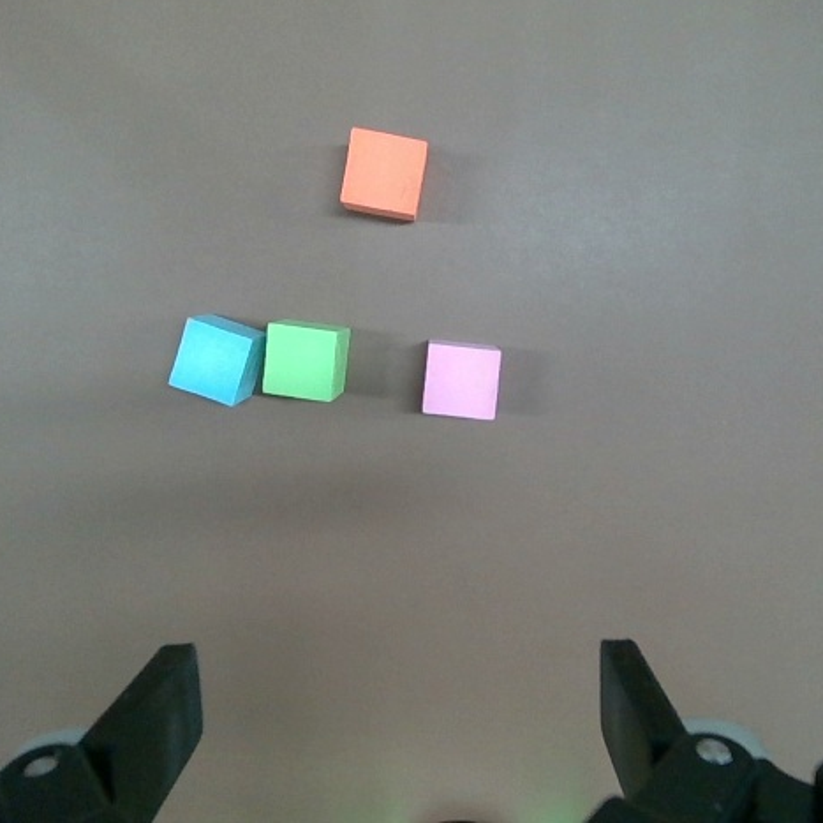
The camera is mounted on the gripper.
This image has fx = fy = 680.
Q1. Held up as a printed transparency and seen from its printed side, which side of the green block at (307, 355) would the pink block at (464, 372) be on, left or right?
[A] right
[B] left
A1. [A] right

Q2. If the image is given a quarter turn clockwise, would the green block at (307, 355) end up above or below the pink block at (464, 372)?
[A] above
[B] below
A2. [A] above

